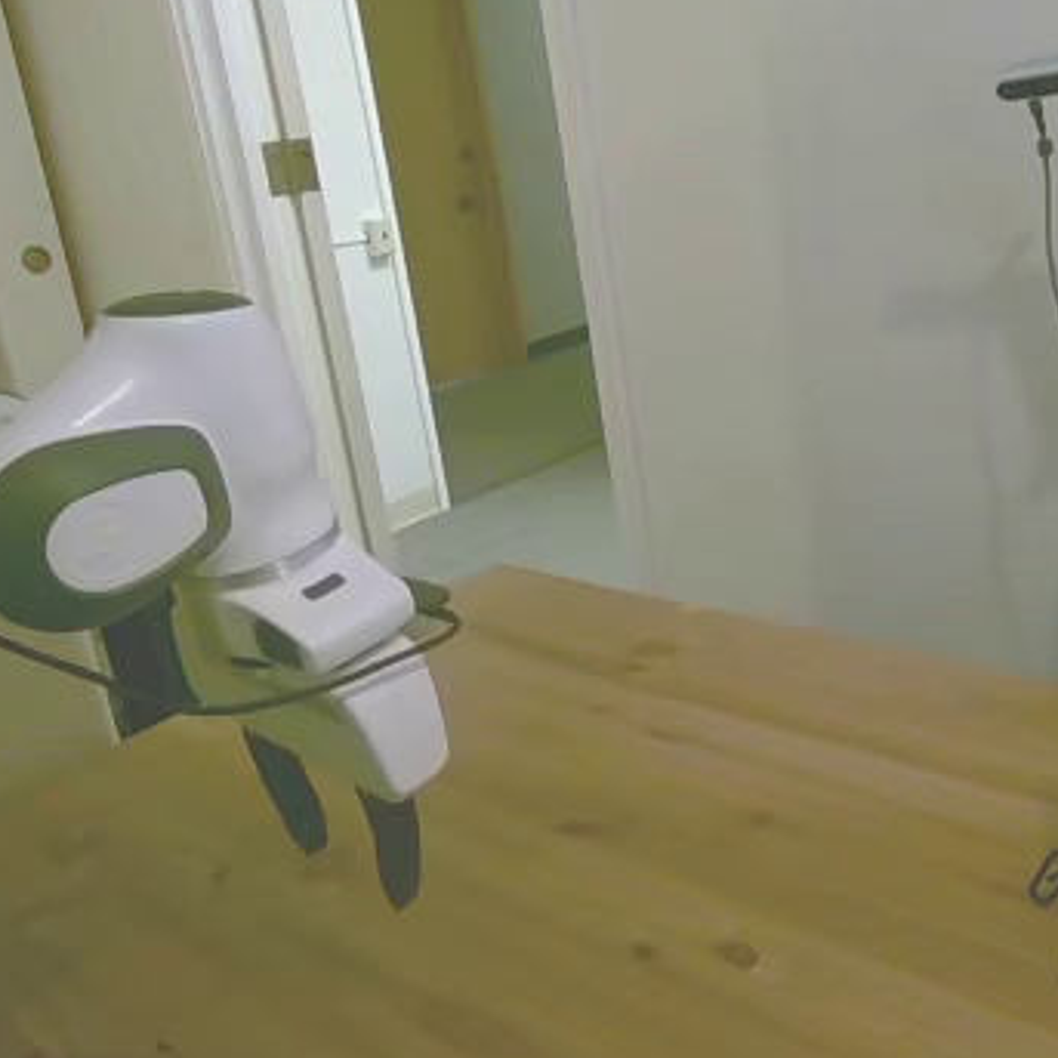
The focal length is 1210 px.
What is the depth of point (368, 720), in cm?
58.3
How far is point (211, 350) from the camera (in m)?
0.56
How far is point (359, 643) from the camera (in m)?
0.58
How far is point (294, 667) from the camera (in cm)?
58.6
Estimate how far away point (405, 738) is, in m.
0.60
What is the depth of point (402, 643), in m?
0.61
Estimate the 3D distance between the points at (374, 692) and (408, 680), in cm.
1.9
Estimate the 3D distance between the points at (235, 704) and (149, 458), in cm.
21.7
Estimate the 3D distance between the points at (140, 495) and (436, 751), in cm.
19.6
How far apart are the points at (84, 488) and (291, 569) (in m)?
0.12
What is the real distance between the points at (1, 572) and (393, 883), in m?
0.28
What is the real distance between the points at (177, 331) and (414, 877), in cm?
33.3
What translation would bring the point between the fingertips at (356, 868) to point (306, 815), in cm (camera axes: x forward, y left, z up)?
1.7, 3.4, 2.5
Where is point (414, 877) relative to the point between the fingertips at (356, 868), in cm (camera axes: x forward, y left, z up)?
-3.0, -4.1, 0.6
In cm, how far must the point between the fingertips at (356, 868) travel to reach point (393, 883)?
5.4
